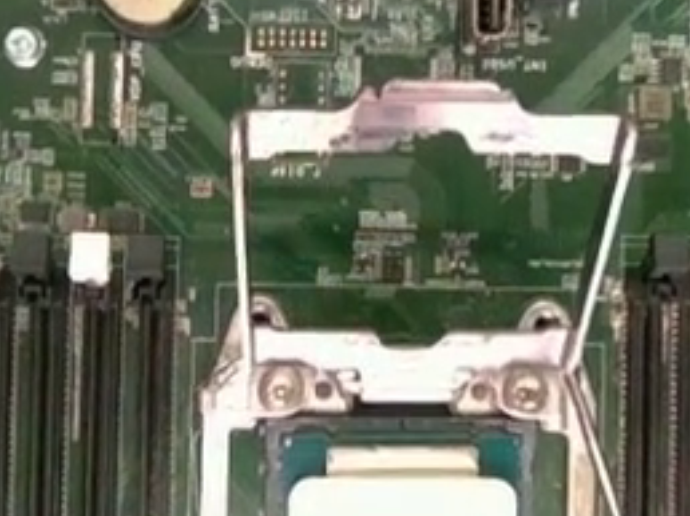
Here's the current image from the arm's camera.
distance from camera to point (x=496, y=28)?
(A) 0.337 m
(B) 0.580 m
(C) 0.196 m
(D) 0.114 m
(C)
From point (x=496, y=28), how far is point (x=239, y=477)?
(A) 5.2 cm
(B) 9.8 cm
(B)
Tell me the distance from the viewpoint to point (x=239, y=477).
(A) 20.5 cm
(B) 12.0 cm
(A)
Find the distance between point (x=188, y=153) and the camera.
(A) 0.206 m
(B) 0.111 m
(A)
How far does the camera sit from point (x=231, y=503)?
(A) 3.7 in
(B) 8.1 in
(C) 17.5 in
(B)
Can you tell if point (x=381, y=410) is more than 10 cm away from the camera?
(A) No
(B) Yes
(B)
